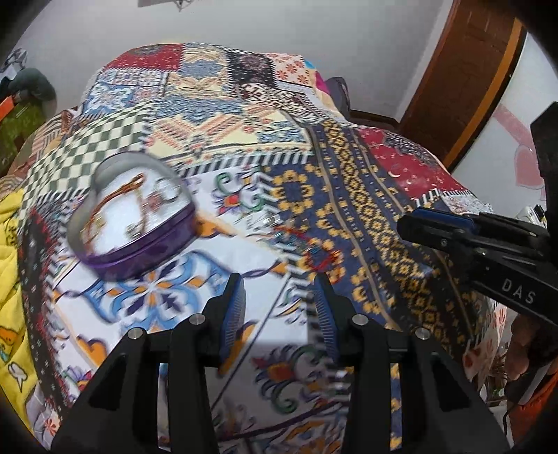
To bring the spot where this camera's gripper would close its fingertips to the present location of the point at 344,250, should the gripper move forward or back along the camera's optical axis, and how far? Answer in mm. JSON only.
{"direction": "forward", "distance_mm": 46}

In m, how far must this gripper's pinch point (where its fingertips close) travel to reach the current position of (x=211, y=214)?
0.08

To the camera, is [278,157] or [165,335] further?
[278,157]

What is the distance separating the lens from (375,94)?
60.94 inches

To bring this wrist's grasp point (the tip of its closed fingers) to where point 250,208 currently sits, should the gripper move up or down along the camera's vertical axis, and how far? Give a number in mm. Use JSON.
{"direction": "up", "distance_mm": 49}

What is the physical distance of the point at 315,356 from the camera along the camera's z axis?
0.12 meters

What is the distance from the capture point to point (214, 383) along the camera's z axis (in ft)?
0.31

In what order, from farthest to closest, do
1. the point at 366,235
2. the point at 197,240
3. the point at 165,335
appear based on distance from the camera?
1. the point at 366,235
2. the point at 197,240
3. the point at 165,335

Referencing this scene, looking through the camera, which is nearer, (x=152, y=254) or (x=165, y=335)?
(x=165, y=335)

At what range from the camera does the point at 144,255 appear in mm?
118

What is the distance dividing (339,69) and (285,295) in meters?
1.75

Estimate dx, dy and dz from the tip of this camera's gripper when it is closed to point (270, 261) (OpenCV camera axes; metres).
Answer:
(-0.007, -0.008, 0.025)

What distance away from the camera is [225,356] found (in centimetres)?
6.8

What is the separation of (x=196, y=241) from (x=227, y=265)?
3.1 cm

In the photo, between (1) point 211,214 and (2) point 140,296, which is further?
(1) point 211,214

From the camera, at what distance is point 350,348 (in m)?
0.07

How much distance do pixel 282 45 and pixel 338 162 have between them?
1.38 m

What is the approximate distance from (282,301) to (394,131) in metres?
2.26

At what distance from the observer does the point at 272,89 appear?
1.672 feet

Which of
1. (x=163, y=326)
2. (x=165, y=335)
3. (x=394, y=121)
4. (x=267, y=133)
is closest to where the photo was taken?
(x=165, y=335)

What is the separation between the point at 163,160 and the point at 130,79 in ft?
1.48

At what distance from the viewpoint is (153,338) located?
0.07 meters

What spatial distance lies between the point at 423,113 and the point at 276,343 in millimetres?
2168

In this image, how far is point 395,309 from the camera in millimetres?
153

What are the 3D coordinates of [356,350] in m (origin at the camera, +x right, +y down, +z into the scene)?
(0.028, 0.045, 0.065)

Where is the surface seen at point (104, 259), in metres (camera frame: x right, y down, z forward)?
(-0.107, 0.021, 0.097)

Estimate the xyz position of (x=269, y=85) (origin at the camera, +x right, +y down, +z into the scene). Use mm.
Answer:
(-31, -395, 516)
